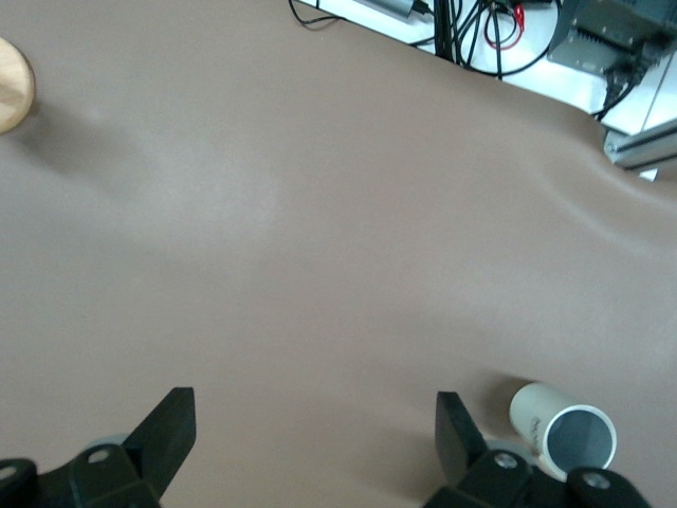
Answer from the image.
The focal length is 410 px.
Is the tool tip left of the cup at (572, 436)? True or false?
True.
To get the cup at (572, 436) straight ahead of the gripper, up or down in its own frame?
Move down.
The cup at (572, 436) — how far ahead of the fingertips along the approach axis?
Around 29.9 centimetres to go.
